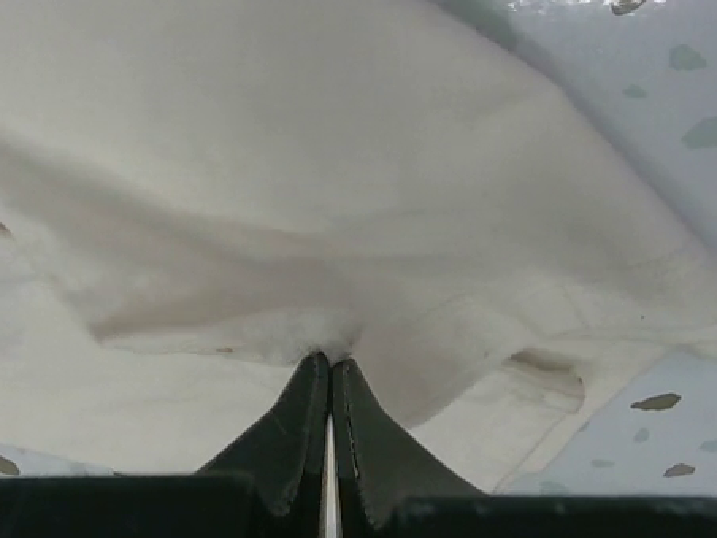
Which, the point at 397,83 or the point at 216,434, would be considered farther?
the point at 216,434

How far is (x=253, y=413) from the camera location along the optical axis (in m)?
0.238

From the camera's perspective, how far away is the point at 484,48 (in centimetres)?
13.4

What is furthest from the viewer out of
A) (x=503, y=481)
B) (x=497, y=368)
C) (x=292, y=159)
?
(x=503, y=481)

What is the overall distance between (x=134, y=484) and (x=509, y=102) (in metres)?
0.126

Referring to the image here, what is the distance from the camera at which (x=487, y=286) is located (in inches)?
6.93

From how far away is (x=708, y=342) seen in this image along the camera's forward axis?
0.587 feet

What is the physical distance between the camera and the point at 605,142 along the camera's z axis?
146 millimetres

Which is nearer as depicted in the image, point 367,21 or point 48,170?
point 367,21

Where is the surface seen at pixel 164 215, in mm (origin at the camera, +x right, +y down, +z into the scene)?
(-55, -15, 176)

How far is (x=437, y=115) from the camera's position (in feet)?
0.475

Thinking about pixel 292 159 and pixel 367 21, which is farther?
pixel 292 159

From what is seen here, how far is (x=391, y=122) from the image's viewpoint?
148mm

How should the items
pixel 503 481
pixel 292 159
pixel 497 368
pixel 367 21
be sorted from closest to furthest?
pixel 367 21 → pixel 292 159 → pixel 497 368 → pixel 503 481

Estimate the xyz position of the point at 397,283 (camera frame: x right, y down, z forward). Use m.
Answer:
(0.011, 0.004, 0.180)

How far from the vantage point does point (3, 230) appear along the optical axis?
0.185 m

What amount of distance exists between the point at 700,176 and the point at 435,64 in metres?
0.072

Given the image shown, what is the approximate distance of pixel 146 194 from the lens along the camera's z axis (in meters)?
0.172

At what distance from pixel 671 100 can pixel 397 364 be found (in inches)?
4.11

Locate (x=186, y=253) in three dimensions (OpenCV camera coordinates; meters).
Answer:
(-0.051, -0.005, 0.185)

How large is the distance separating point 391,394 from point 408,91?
3.97 inches

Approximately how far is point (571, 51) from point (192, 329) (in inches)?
5.38

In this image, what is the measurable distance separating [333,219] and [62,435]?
0.539ft
